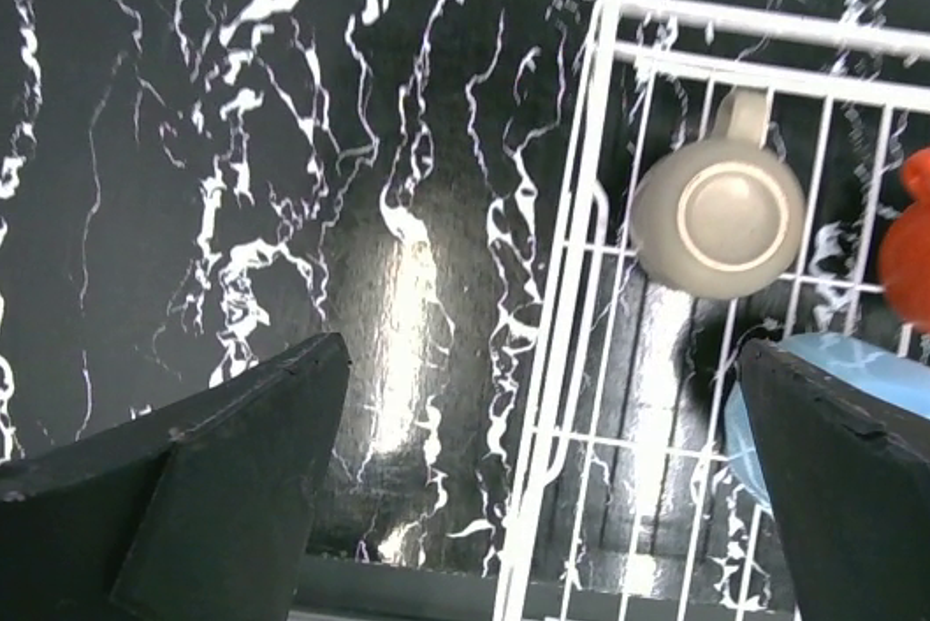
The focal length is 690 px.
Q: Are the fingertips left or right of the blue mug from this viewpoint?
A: Left
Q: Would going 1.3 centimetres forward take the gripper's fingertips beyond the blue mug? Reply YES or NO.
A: NO
